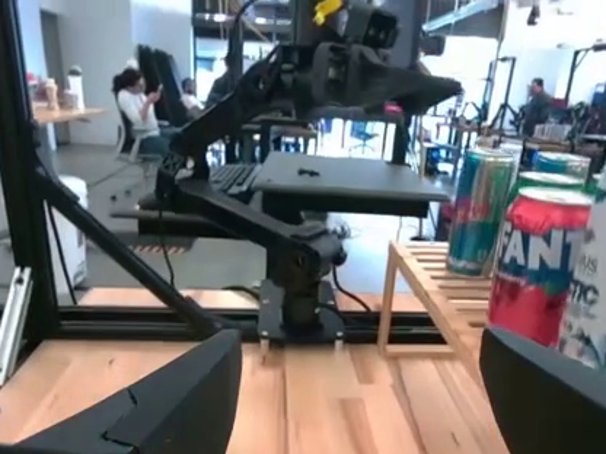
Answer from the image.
Checking: how far is the blue-tabbed can at (x=482, y=186) from my camera right now?
A. 480 mm B. 277 mm
A

If I wanted my jaws lined up with the blue-tabbed can at (x=482, y=186), how far would I slide sideways?
A. 153 mm left B. 153 mm right
B

